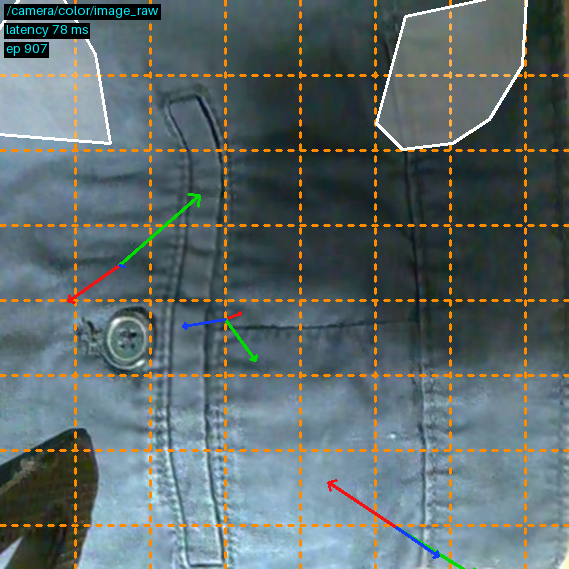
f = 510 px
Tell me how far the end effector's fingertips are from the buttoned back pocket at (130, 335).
11.7 cm
